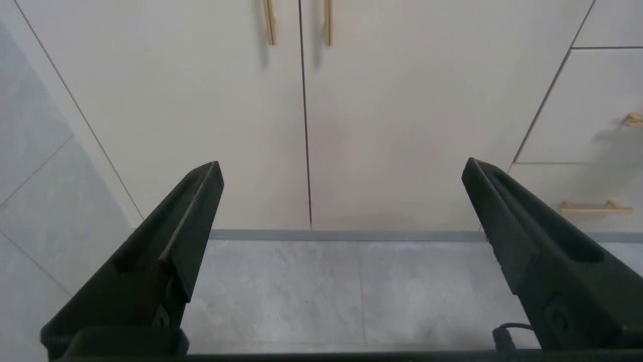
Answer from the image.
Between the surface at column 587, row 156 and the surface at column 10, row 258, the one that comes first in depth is the surface at column 10, row 258.
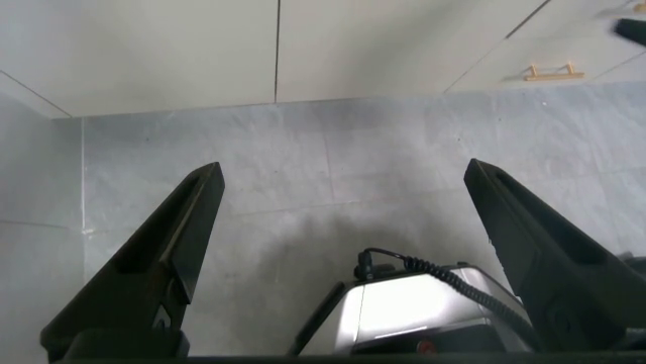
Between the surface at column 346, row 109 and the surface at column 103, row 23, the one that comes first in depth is the surface at column 103, row 23.
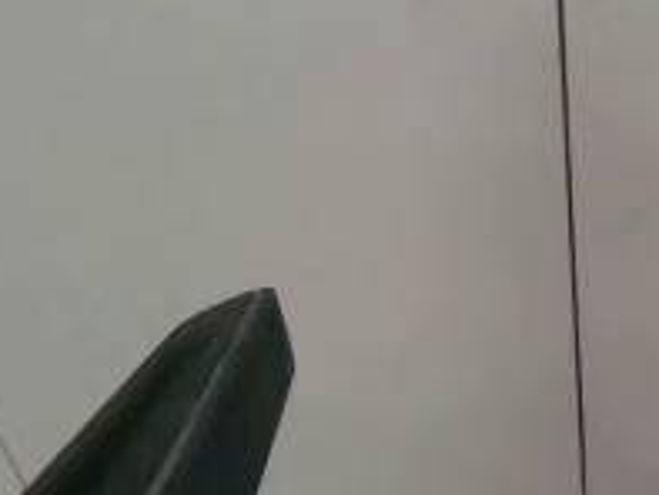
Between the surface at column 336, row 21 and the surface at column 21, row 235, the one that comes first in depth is the surface at column 336, row 21.
